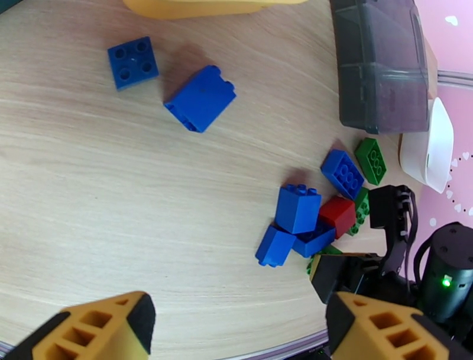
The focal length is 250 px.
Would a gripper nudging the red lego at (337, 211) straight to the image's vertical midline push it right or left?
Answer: Left.
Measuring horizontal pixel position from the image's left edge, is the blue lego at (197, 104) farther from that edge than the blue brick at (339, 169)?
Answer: No.
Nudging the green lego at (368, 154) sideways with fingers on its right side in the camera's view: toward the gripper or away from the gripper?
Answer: Toward the gripper.
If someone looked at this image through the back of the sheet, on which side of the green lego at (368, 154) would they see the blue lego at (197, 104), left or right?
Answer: Right.
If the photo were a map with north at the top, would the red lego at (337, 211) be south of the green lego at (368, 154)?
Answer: Yes.
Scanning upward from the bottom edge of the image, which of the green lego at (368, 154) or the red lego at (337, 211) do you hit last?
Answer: The green lego.
